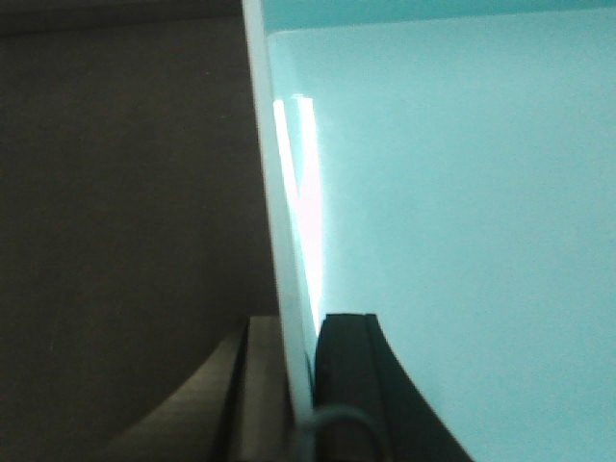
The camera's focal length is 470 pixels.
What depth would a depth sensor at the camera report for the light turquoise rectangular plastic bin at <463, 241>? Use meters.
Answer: around 0.201 meters
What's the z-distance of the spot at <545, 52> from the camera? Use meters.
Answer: around 0.231 meters
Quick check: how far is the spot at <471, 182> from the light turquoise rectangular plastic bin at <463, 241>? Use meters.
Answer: around 0.027 meters
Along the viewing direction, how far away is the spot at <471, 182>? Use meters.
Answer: around 0.209 meters
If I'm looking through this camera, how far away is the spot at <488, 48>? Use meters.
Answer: around 0.228 meters
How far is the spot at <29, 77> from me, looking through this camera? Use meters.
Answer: around 0.717 meters
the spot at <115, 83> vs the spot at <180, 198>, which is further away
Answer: the spot at <115, 83>
